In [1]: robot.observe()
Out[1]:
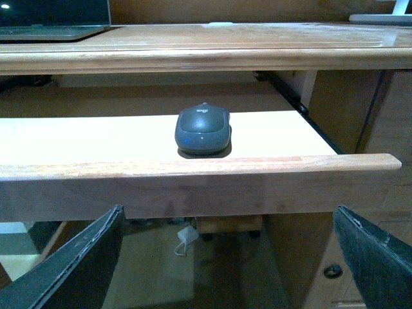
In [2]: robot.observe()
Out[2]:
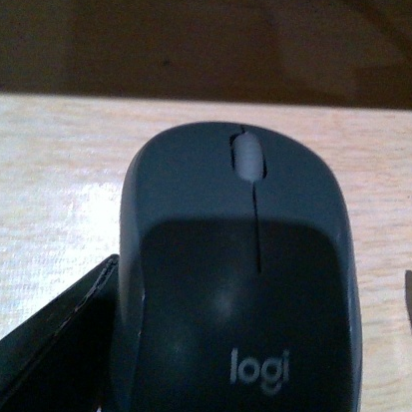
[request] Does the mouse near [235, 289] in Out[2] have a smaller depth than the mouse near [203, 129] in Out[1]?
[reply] yes
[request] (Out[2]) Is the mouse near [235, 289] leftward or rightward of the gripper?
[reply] left
